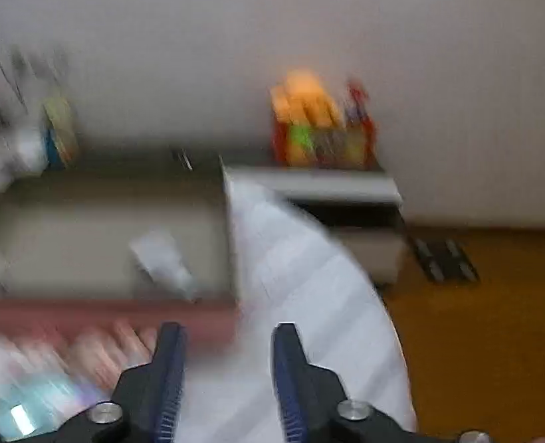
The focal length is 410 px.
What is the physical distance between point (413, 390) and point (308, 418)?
117.9 cm

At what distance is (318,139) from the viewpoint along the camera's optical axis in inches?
50.53

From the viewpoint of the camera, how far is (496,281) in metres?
1.537

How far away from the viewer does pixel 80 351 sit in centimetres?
28.6

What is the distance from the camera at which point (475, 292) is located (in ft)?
4.830

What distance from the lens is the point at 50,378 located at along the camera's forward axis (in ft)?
0.807

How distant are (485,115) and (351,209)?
2.643ft

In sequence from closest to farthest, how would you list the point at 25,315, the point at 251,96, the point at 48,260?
1. the point at 25,315
2. the point at 48,260
3. the point at 251,96

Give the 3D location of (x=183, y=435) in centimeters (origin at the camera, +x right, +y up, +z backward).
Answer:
(-5.8, -14.6, -24.8)

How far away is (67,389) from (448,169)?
169.8 centimetres

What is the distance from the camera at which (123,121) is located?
139.1cm

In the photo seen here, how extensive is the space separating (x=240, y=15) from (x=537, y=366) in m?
1.574

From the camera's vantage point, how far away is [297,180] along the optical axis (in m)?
1.249

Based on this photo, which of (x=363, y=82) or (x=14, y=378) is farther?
(x=363, y=82)

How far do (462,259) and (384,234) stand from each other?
595mm

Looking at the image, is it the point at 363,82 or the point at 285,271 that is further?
the point at 363,82

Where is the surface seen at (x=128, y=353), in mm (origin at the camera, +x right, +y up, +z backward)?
(-102, -95, -270)

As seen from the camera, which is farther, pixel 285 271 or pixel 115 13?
pixel 115 13

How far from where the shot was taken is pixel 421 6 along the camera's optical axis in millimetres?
1266

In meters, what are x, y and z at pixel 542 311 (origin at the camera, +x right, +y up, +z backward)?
(1.126, -0.353, -1.400)

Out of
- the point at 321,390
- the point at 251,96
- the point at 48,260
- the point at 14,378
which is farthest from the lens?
the point at 251,96

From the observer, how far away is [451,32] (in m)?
1.324

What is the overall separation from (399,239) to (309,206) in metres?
0.327
